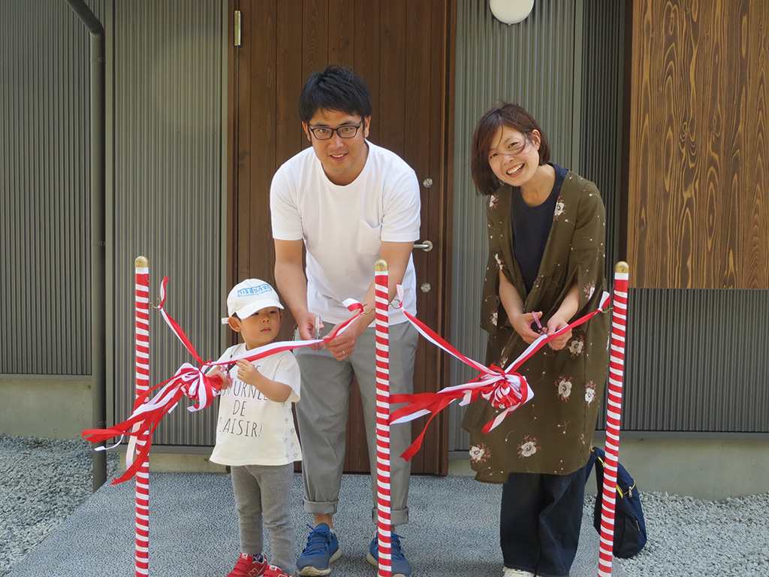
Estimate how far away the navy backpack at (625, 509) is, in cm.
205.1
